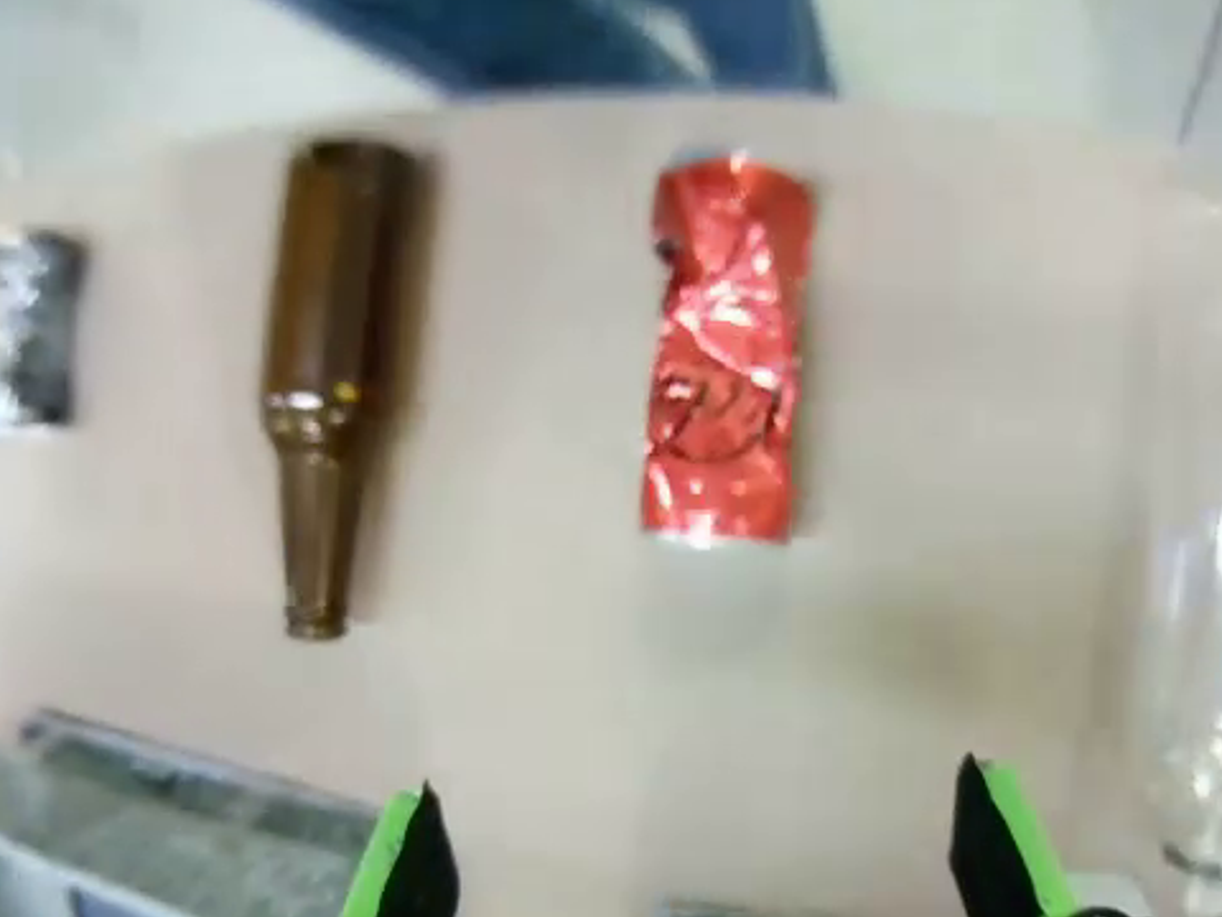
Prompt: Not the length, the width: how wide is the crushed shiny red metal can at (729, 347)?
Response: About 0.045 m.

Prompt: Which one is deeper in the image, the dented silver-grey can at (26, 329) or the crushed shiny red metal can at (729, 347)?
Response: The dented silver-grey can.

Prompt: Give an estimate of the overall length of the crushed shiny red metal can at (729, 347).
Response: About 0.121 m.

